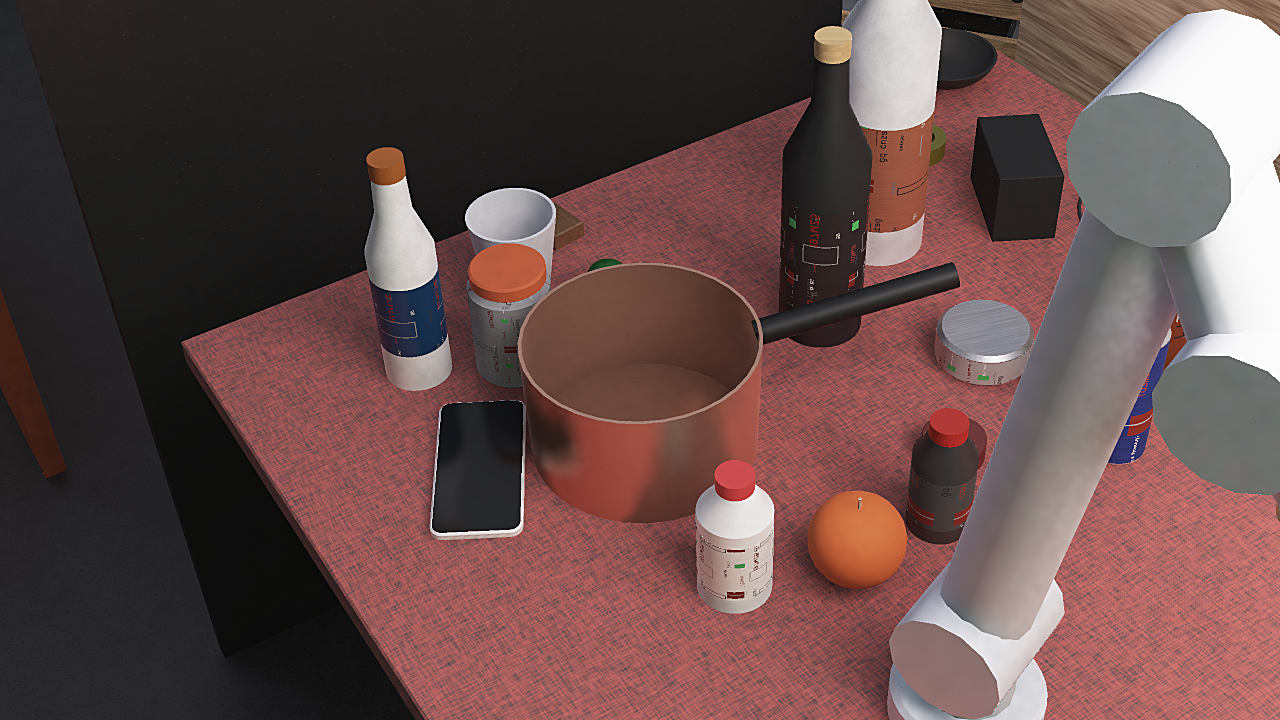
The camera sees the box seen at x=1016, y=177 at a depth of 158 cm.
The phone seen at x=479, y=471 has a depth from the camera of 141 cm.
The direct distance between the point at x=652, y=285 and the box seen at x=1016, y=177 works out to 38 cm.
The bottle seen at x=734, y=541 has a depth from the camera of 124 cm.
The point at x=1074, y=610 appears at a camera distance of 129 cm.
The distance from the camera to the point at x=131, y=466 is 248 cm.
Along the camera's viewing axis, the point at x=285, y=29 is 173 cm out.
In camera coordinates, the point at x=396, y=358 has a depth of 148 cm.
